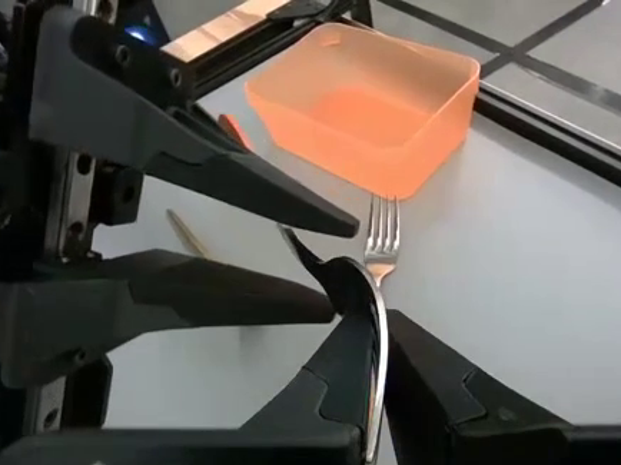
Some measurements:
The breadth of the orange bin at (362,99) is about 7.9 in.
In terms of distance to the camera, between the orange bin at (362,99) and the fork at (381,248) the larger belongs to the orange bin.
